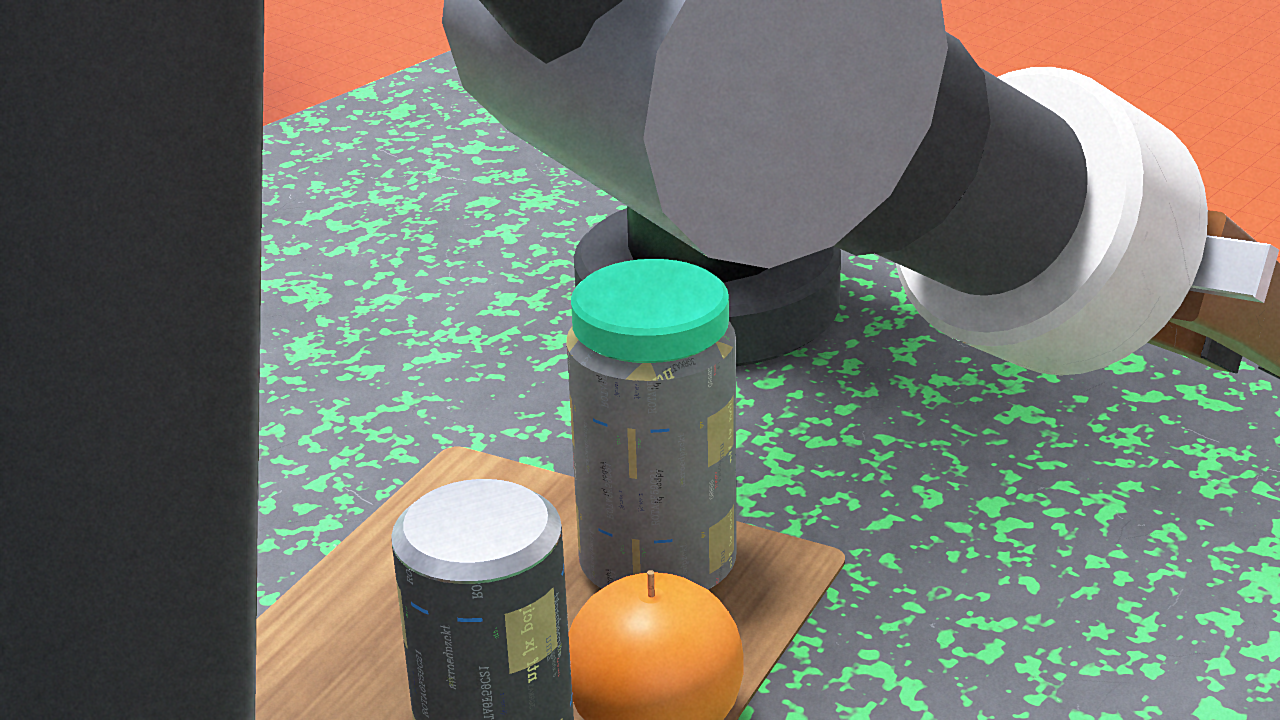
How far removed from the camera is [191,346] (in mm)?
318

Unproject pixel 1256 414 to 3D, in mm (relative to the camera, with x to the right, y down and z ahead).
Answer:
(292, 26, 855)

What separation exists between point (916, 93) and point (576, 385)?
35.6 cm

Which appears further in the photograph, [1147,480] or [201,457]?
[1147,480]

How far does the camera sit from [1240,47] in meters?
3.254

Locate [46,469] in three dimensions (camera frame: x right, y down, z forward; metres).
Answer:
(-0.105, 0.019, 0.319)

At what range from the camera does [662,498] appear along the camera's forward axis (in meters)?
0.706

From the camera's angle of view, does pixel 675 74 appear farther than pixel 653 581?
No

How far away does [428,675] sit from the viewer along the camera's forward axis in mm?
567

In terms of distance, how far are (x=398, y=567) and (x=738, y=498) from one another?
277 mm

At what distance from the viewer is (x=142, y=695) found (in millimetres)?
342

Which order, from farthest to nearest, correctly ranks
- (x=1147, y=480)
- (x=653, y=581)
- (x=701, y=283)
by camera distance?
(x=1147, y=480) > (x=701, y=283) > (x=653, y=581)

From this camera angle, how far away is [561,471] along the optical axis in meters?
0.830

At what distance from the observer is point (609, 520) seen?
71.8 centimetres

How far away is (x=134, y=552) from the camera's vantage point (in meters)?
0.329

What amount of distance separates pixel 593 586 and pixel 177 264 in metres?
0.459

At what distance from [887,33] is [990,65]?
295.8 cm
